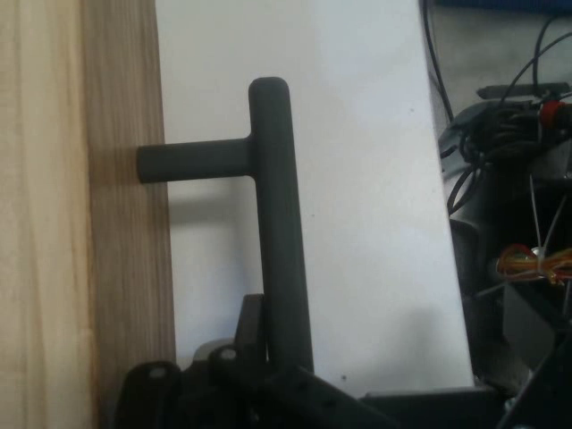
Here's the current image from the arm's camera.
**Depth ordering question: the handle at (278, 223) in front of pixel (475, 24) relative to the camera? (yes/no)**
yes

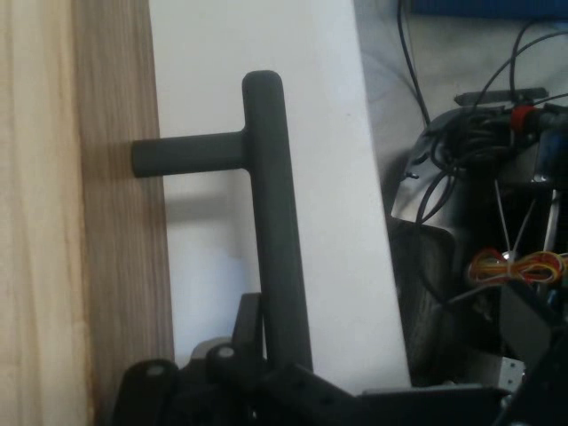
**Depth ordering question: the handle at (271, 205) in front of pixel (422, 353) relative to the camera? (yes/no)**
yes

